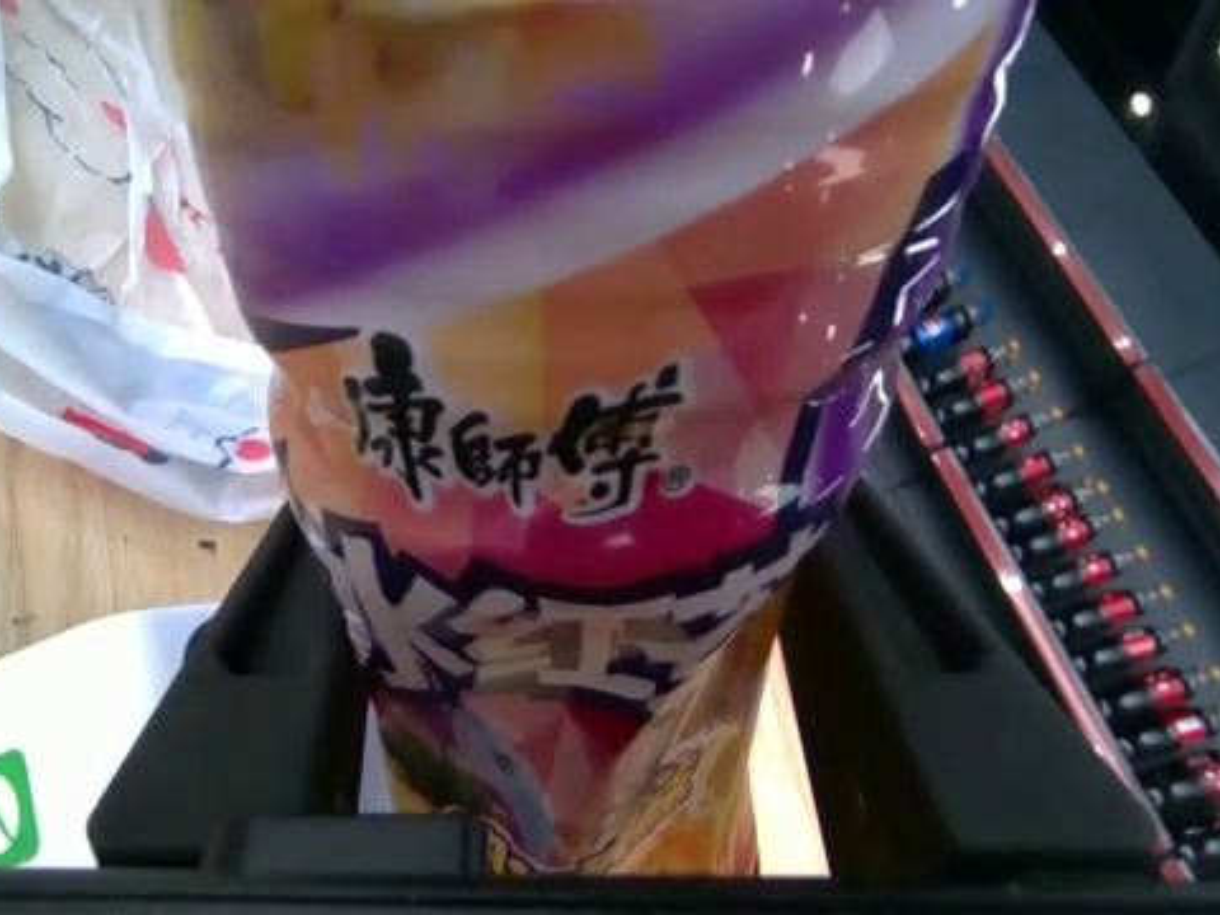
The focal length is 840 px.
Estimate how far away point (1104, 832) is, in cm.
6.4
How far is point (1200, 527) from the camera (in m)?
1.51
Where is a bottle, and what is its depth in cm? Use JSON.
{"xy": [962, 377], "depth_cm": 173.4}
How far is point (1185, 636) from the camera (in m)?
1.49
